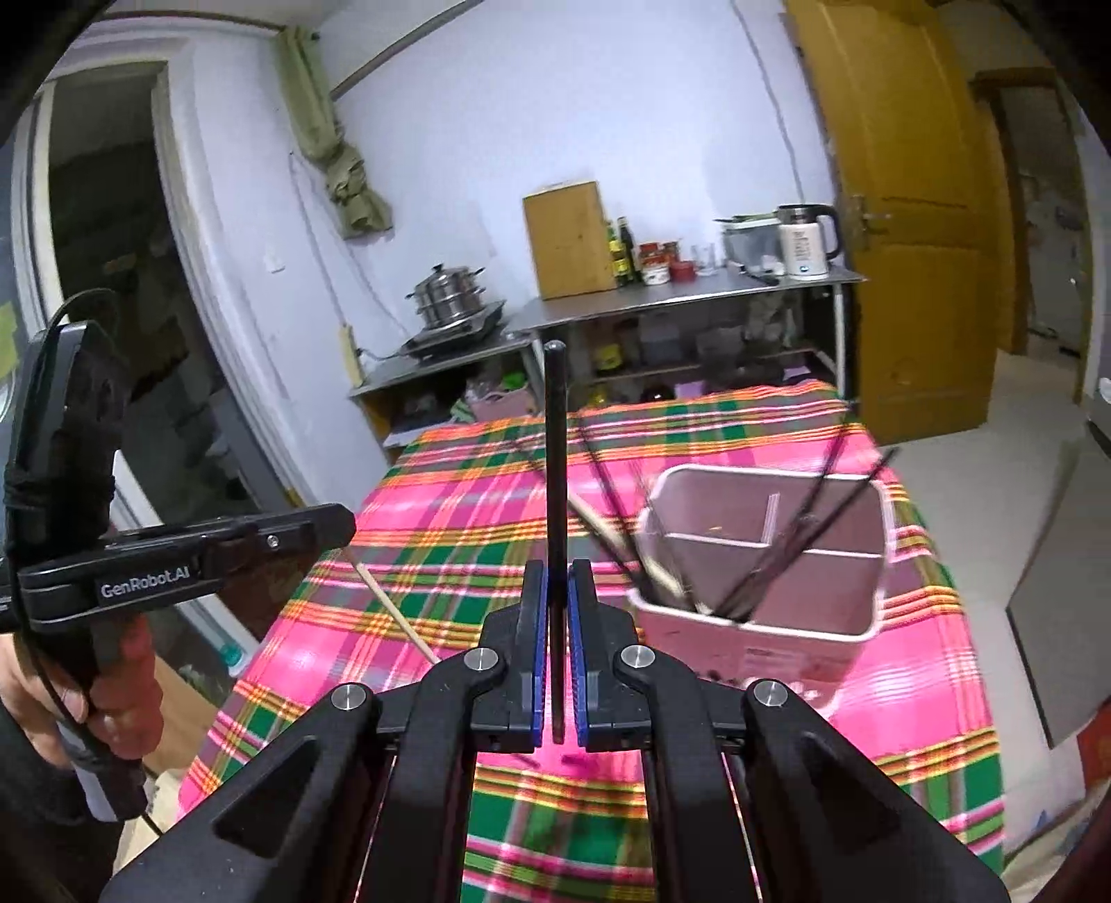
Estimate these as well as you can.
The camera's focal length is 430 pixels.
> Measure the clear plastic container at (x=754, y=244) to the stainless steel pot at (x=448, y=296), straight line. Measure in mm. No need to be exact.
1080 millimetres
